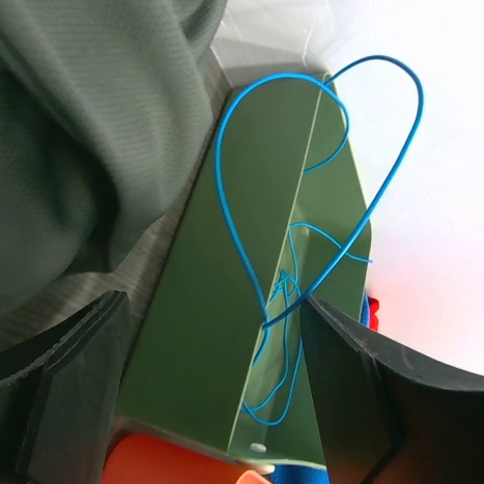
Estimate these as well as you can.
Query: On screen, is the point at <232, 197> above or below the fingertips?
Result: above
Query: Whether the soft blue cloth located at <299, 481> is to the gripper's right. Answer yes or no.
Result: yes
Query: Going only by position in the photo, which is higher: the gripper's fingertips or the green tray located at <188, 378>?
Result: the gripper's fingertips
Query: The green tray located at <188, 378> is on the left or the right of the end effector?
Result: left
